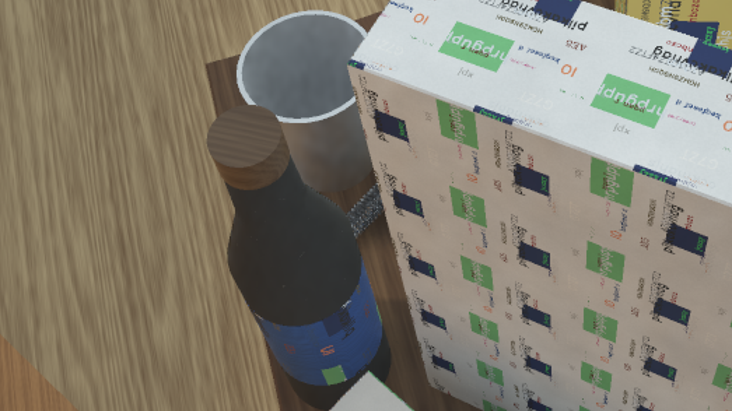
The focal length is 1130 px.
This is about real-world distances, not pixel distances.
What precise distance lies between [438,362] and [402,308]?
0.073 meters

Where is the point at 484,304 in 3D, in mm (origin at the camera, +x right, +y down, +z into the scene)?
(52, 43, 492)

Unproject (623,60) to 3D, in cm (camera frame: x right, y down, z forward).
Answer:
(8.4, -4.7, 36.4)

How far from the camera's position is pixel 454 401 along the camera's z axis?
2.048 ft

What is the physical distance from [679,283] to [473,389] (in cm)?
22.7

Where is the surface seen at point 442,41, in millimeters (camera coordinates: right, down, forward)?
(26, -55, 378)

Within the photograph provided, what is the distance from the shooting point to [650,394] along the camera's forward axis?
48.2 cm

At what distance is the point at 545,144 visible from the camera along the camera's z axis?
1.172ft

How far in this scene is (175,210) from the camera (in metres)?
1.760

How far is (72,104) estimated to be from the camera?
189.5 cm

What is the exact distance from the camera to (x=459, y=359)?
56.9 cm

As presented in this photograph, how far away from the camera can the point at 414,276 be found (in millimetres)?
506

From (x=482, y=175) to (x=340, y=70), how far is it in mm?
307

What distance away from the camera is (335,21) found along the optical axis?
65.6 cm

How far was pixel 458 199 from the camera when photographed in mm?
421
